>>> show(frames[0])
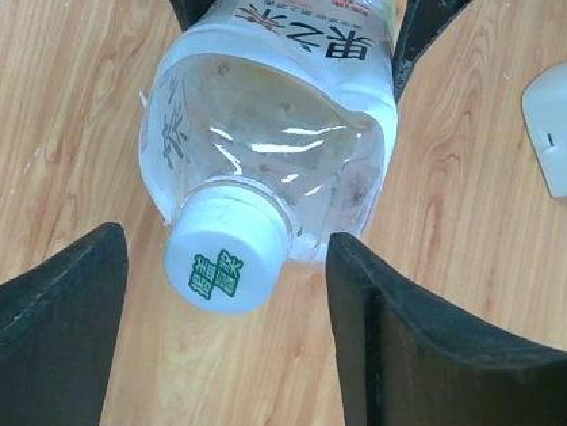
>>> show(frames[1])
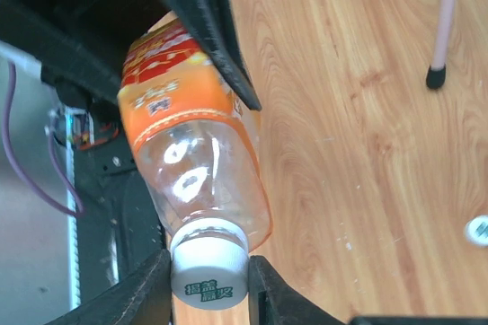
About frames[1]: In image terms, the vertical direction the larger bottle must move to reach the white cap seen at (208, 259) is down.
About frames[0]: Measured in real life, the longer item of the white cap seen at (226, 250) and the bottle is the bottle.
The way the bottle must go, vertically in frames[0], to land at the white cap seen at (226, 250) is down.
